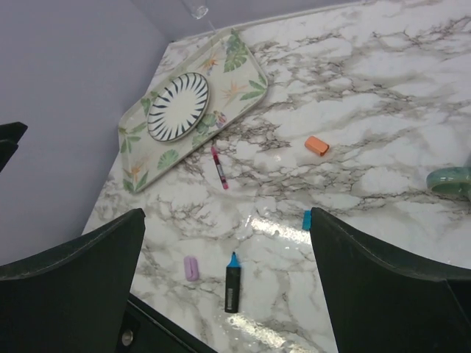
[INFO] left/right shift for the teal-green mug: 249 mm to the right.
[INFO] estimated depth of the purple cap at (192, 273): 537 mm.
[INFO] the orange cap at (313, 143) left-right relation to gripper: Right.
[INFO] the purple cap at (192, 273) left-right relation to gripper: Left.
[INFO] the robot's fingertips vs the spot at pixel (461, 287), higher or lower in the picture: Higher.
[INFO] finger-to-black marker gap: 368 mm.
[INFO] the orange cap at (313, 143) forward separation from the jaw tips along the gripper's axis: 285 mm.
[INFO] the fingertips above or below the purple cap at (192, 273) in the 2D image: Above.
